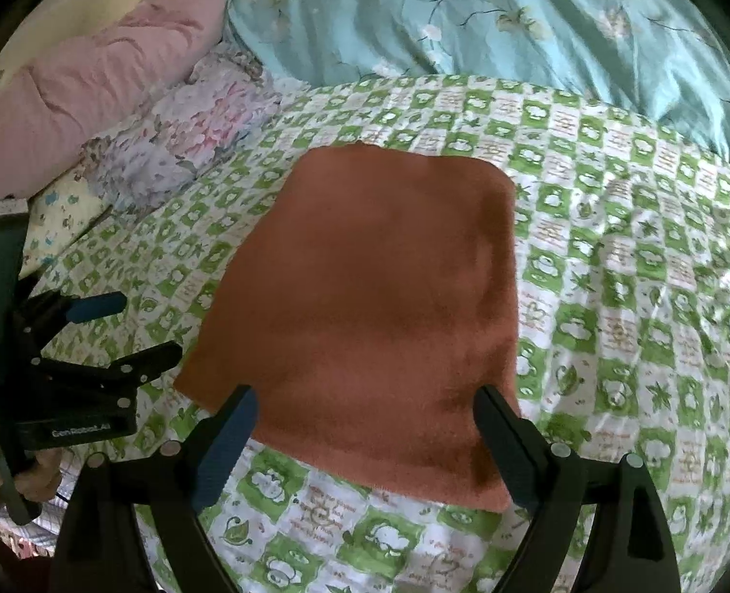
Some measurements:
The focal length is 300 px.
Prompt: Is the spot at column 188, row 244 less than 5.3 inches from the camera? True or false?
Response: false

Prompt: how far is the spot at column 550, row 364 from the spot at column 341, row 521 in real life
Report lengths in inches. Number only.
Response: 6.9

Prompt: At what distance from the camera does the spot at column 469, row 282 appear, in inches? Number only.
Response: 6.9

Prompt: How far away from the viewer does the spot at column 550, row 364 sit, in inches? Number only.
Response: 7.0

